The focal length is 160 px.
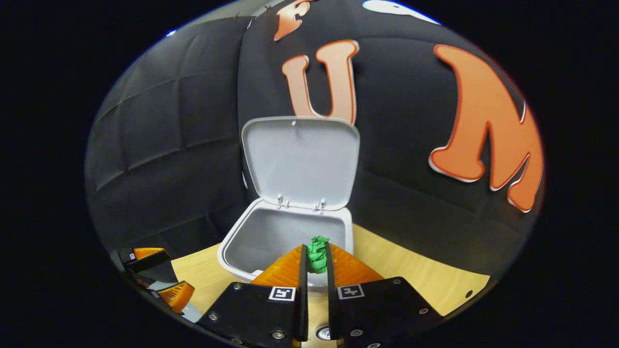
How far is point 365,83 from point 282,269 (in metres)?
0.52

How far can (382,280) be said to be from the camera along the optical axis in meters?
0.07

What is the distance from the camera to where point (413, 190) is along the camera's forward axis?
404mm

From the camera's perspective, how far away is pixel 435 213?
1.188 feet

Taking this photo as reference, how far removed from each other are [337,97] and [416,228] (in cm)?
56.4

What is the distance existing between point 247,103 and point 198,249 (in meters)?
1.18

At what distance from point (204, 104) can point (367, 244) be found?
3.805 ft

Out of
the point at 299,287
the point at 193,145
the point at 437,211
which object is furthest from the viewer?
the point at 193,145

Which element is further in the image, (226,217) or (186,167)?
(226,217)

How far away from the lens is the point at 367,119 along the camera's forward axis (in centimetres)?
40.8

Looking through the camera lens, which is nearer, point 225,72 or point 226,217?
point 225,72

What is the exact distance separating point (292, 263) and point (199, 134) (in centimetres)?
97.7

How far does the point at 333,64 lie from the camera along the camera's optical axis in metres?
0.35

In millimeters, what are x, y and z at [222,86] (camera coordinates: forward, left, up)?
(570, 456, 534)

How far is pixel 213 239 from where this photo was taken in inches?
38.54

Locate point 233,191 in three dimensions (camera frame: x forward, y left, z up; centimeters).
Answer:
(100.3, 54.8, -10.7)

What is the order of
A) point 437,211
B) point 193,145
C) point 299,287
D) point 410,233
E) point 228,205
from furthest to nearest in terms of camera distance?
1. point 228,205
2. point 193,145
3. point 410,233
4. point 437,211
5. point 299,287

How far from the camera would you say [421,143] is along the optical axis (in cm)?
33.8

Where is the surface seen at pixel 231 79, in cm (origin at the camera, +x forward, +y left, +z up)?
(55.7, 40.3, 57.1)

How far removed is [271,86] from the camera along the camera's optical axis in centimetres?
47.5

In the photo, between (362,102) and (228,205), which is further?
(228,205)

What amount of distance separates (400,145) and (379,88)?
0.20 metres

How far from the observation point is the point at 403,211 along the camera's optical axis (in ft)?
1.49
